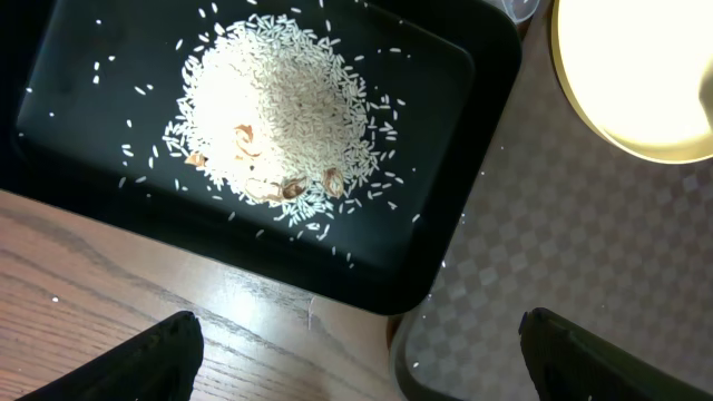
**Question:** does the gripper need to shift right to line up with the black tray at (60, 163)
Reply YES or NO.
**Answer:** NO

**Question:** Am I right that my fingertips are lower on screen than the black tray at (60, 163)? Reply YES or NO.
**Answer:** YES

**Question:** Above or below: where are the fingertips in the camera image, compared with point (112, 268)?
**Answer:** below

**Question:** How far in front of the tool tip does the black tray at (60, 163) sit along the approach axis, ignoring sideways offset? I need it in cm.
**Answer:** around 13.2 centimeters

